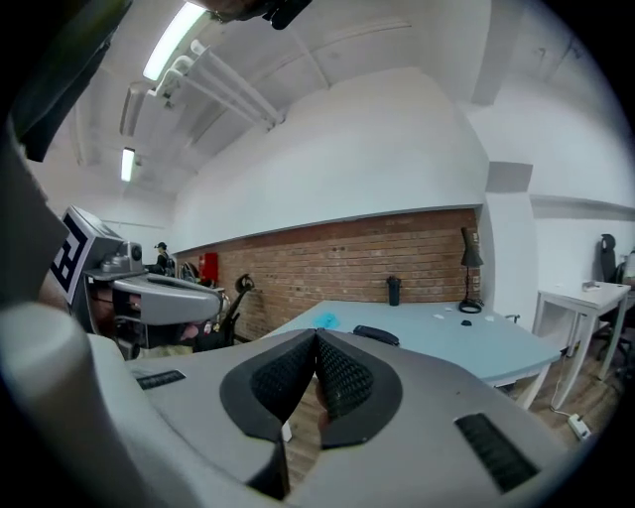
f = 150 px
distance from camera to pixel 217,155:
2.147 m
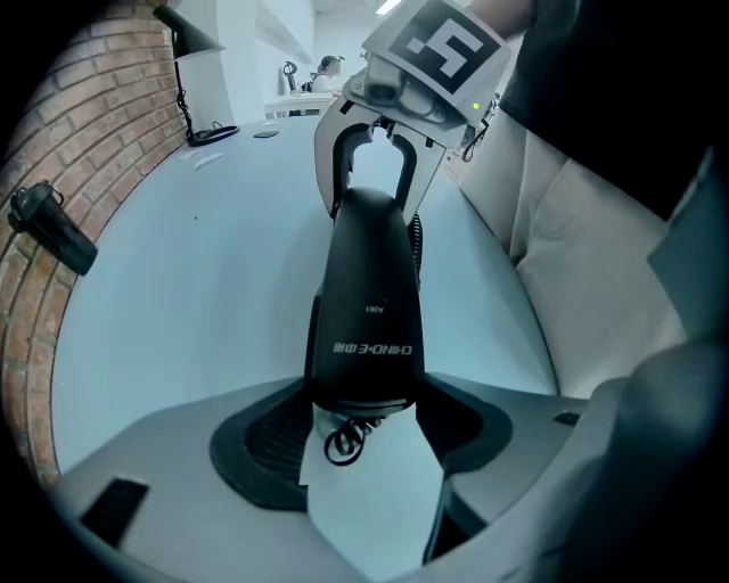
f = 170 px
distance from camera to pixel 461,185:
0.275 m
